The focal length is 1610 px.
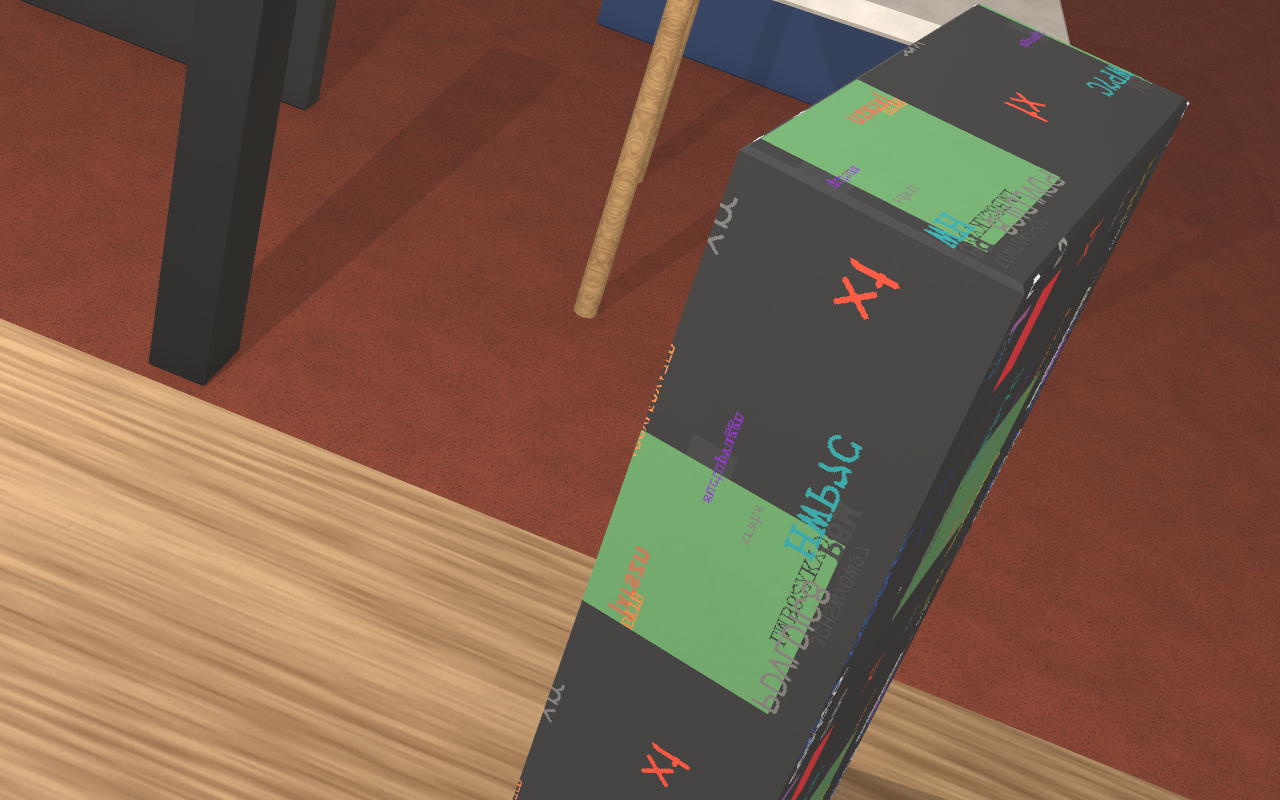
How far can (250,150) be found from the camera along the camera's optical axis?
1.45m

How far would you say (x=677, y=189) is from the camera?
2.21 m

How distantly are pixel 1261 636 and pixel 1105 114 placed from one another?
1639 mm

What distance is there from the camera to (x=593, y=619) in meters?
0.24

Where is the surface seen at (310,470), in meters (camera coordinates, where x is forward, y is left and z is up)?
(0.396, 0.081, -0.017)

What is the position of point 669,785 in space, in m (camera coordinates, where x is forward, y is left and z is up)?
(0.244, -0.004, -0.059)

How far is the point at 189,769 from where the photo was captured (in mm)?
314

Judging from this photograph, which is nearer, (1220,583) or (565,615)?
(565,615)

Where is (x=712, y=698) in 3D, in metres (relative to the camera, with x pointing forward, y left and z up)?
(0.233, -0.011, -0.043)

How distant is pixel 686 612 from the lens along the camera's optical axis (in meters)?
0.23

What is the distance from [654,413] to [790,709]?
4.7cm

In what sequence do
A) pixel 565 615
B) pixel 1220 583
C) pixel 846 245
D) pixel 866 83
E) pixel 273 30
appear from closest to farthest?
pixel 846 245
pixel 866 83
pixel 565 615
pixel 273 30
pixel 1220 583

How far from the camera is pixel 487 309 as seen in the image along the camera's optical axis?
183.4cm

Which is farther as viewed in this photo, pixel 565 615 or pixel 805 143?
pixel 565 615

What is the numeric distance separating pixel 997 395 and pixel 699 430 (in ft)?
0.14

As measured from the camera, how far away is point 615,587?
0.23 meters

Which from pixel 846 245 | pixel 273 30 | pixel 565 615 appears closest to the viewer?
pixel 846 245

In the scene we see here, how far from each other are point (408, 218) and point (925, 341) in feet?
5.89

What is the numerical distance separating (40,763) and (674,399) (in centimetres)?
16.4

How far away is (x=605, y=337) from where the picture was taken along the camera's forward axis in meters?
1.85

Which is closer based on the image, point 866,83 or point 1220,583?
point 866,83

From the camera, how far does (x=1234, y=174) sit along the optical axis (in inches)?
113.54

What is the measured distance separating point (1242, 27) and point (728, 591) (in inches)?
150.87
